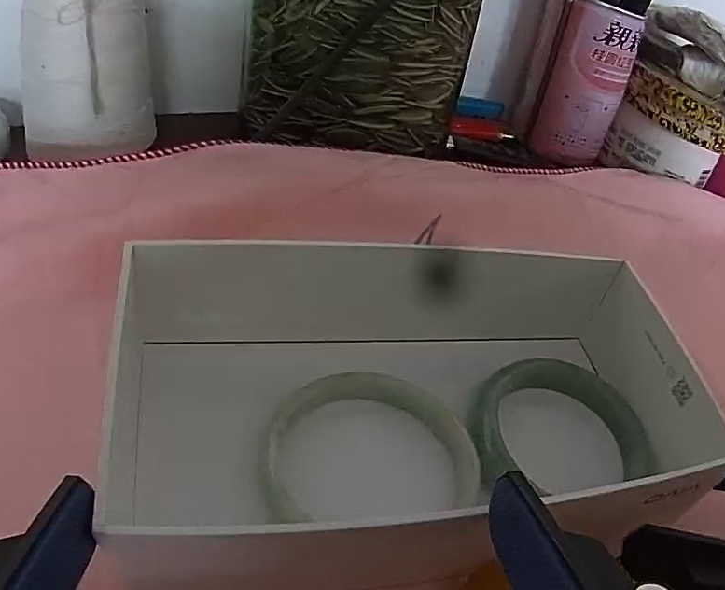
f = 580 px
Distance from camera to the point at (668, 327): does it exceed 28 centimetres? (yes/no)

No

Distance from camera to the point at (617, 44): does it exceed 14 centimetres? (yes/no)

Yes

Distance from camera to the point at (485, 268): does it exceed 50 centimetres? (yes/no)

No

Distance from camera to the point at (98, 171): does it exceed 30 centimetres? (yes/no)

No

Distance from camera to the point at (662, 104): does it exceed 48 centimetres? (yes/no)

No

